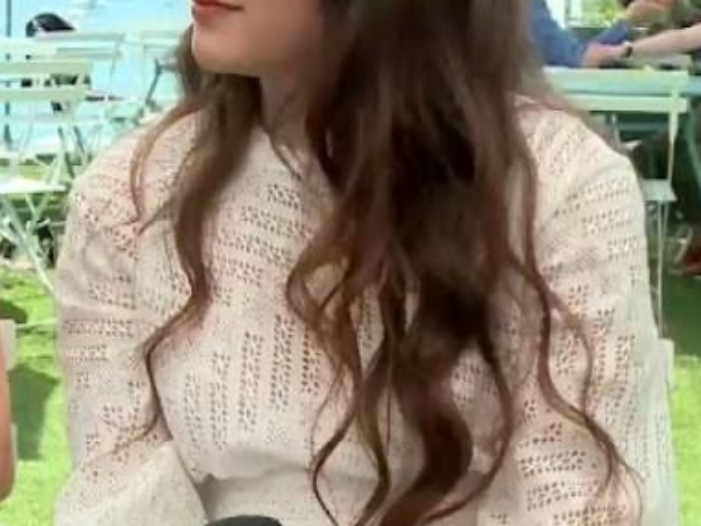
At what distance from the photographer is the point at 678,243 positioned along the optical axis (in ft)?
28.1

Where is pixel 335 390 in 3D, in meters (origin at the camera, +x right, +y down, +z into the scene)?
(-0.01, 0.10, 1.54)

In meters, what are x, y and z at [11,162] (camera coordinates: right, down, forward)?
(-1.37, -0.41, 8.10)

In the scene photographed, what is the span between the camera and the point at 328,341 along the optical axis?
154 cm

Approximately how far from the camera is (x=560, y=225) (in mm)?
1573

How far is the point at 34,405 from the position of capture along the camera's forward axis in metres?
5.52

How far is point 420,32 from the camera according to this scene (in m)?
1.58

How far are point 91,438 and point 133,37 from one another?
7.37m

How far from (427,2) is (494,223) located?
18 cm

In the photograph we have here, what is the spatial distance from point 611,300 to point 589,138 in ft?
0.50

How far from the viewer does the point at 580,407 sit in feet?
5.00

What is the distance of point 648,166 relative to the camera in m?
8.05

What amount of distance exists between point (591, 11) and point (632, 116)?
9.27ft

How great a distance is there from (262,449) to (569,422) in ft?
0.75

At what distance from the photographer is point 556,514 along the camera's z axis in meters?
1.50

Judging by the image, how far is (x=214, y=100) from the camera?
1671 mm

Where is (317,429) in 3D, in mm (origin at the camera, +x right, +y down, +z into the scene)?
(-26, 126, 1542)

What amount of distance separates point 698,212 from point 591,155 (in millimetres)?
6681
